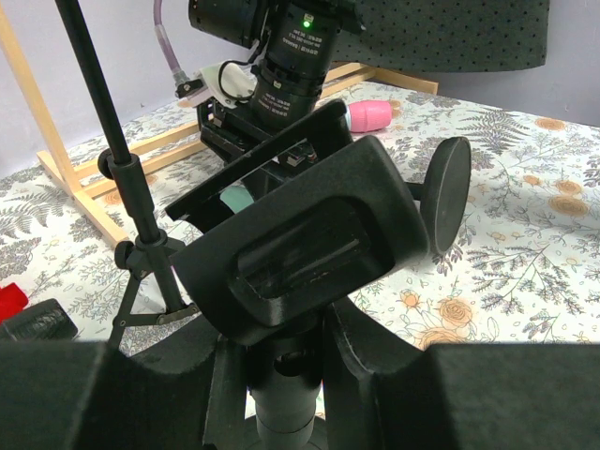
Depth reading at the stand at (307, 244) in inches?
3.1 in

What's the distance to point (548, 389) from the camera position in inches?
1.3 in

